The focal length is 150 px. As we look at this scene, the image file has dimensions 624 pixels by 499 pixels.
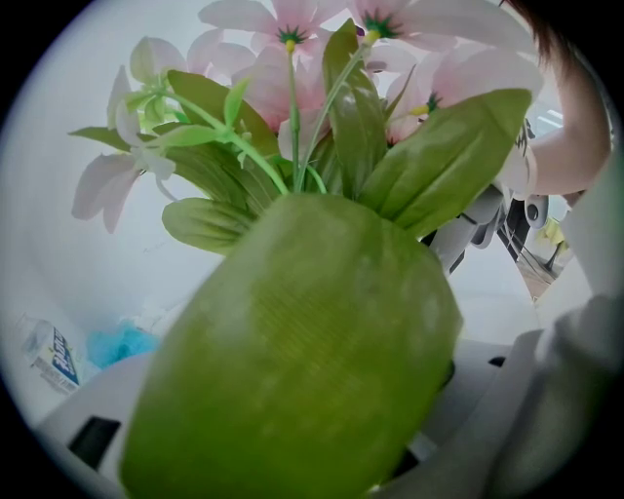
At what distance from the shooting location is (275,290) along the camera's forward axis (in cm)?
6.9

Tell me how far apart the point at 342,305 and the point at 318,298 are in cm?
1.2

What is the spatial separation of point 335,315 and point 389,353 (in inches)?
1.26

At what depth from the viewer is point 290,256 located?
0.08 metres

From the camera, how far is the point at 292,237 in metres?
0.09

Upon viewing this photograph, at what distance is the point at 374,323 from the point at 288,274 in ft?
0.16

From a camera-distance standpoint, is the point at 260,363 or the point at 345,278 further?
the point at 345,278

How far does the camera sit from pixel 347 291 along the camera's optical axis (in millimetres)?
72

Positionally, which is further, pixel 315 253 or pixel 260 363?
pixel 315 253

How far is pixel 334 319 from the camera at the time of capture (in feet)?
0.21

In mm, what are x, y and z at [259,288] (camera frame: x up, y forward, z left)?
(-19, 68, 26)

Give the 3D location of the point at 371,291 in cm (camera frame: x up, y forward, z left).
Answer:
(-2.2, 7.3, -3.1)

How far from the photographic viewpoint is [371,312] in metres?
0.07

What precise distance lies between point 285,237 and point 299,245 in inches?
0.40

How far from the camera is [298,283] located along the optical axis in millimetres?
73

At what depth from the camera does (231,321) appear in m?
0.06

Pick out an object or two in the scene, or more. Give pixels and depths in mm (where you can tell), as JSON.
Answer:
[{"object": "broad green leaf", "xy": [302, 360], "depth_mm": 53}, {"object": "small packet", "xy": [54, 356]}]
